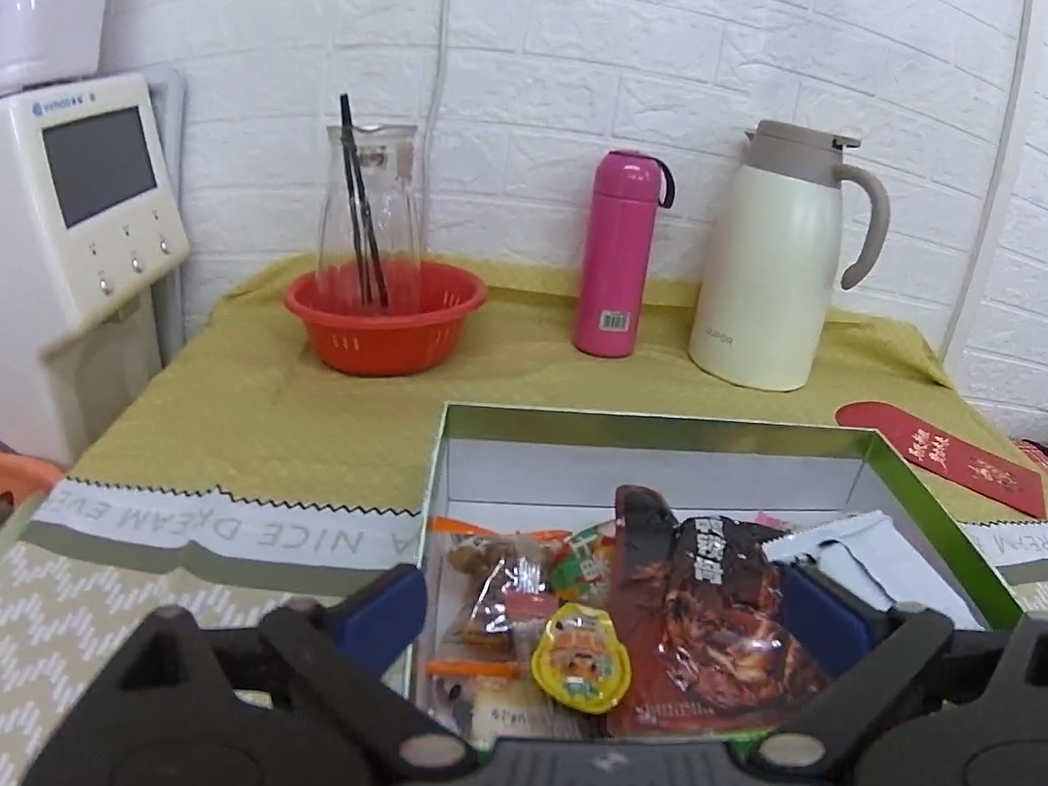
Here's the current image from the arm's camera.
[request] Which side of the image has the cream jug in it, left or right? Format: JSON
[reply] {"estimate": "right"}
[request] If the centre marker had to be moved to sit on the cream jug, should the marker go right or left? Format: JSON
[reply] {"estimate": "right"}
